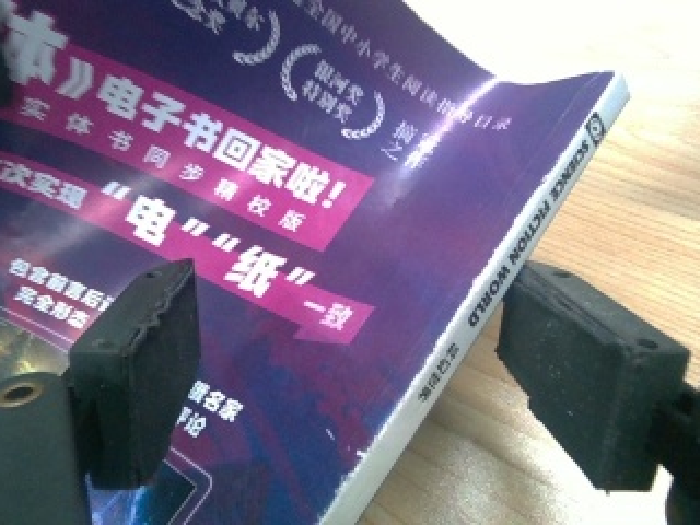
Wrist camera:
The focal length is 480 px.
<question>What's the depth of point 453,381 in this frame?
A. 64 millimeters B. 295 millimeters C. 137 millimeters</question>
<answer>C</answer>
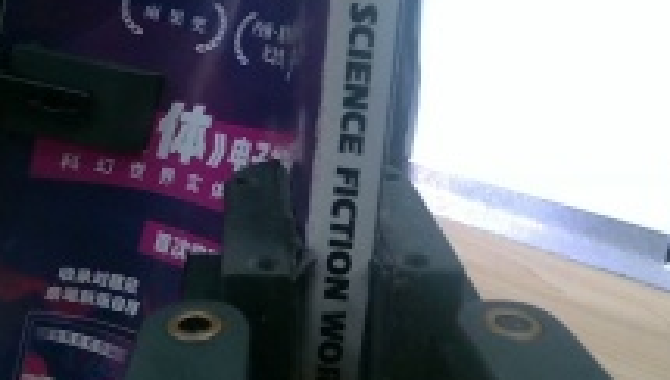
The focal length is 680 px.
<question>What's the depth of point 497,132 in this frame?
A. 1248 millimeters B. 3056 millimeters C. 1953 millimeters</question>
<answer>C</answer>
